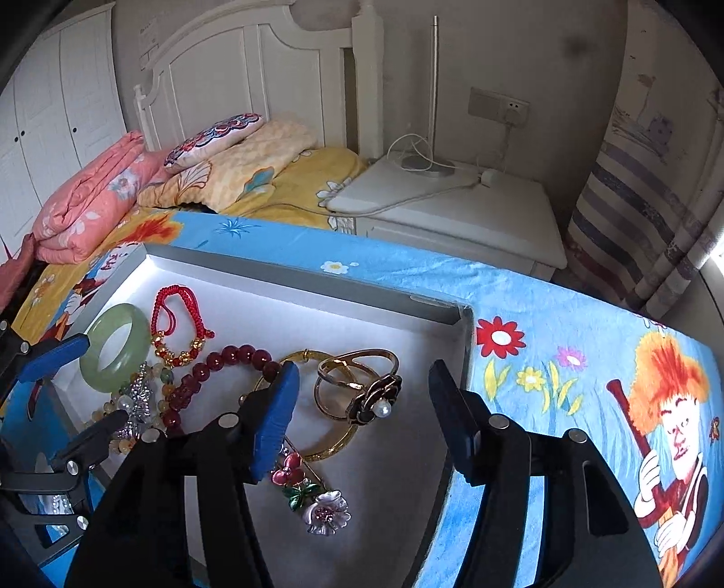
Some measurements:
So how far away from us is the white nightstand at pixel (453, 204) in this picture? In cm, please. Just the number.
55.3

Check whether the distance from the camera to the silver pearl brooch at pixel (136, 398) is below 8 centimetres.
no

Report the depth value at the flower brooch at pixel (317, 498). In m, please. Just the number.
0.092

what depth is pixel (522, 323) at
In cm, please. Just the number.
16.8

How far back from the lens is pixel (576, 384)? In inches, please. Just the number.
5.3

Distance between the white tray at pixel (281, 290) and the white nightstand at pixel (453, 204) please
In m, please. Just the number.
0.489

